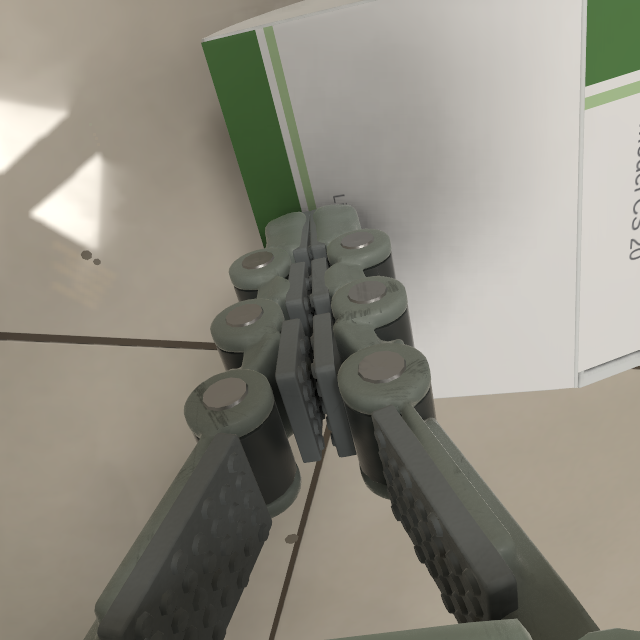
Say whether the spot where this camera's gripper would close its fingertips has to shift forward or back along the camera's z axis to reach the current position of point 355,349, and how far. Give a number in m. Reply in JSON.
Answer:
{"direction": "back", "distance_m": 0.048}

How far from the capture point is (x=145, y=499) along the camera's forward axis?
0.892 feet

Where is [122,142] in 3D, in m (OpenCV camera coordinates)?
(-0.067, -0.060, 0.194)

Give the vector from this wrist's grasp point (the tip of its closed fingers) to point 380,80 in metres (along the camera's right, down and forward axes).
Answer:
(0.015, -0.045, -0.012)

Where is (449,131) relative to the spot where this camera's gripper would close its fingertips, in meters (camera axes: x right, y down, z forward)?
(0.032, -0.035, -0.007)

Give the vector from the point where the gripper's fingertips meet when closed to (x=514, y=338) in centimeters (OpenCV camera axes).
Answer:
(5.9, 1.8, 2.5)

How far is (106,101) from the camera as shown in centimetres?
18.7

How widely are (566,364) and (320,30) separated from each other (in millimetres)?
119

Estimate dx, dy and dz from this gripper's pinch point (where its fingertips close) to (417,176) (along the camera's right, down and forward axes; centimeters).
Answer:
(2.6, -2.5, 0.0)

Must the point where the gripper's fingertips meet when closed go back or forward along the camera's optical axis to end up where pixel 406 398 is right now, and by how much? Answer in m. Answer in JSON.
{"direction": "back", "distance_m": 0.063}

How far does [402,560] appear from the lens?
0.35 meters

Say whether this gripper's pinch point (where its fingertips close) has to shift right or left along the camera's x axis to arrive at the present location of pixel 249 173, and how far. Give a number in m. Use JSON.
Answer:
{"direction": "left", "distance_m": 0.019}

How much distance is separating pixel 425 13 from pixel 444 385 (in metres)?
0.11

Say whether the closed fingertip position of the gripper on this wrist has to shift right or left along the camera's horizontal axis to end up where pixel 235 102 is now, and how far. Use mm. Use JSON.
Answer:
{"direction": "left", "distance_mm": 21}

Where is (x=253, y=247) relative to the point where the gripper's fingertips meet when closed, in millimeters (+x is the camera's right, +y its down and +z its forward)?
(-26, -16, 76)

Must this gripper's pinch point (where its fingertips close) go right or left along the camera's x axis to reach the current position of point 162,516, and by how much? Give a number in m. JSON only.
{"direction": "left", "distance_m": 0.021}

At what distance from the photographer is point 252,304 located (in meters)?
0.12

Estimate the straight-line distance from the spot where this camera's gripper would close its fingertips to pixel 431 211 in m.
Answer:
0.04

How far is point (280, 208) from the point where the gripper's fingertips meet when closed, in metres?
0.02

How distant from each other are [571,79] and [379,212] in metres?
0.06
